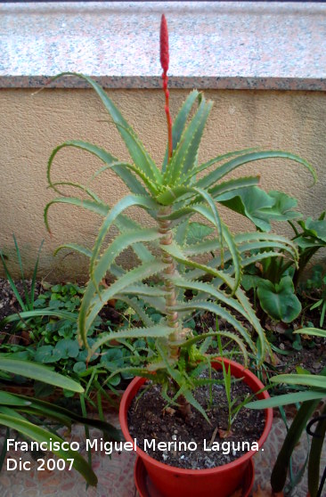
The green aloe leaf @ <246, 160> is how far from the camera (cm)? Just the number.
139.4

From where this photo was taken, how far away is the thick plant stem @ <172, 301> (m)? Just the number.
1.546

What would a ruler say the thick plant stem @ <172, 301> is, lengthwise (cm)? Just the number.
42.1

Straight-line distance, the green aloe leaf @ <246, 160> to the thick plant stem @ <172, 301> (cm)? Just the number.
32.7

